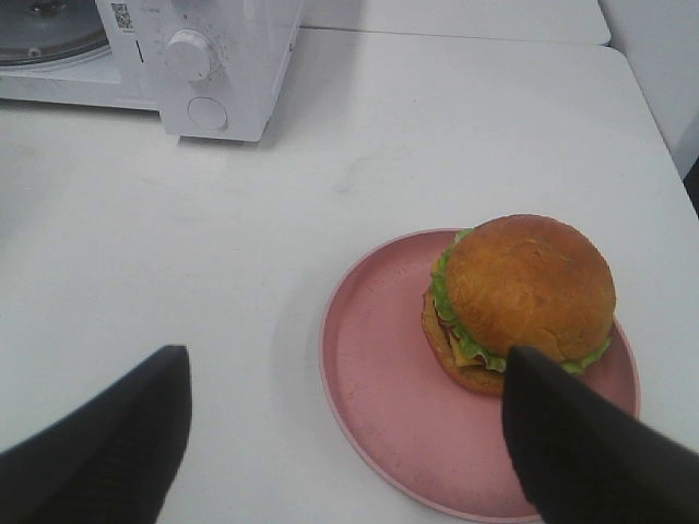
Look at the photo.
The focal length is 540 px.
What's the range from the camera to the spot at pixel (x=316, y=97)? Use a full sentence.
The camera depth at the spot at pixel (x=316, y=97) is 600 millimeters.
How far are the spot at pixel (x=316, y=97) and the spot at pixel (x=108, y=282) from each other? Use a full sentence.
The distance from the spot at pixel (x=316, y=97) to the spot at pixel (x=108, y=282) is 296 millimeters.
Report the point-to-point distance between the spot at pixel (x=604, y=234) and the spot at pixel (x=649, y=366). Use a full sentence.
The spot at pixel (x=604, y=234) and the spot at pixel (x=649, y=366) sit about 127 millimeters from each other.
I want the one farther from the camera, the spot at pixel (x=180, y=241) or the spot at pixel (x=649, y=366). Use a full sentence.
Measured from the camera, the farther of the spot at pixel (x=180, y=241) and the spot at pixel (x=649, y=366) is the spot at pixel (x=180, y=241).
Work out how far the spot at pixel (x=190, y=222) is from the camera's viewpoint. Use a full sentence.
From the viewpoint of this photo, the spot at pixel (x=190, y=222) is 477 millimeters away.
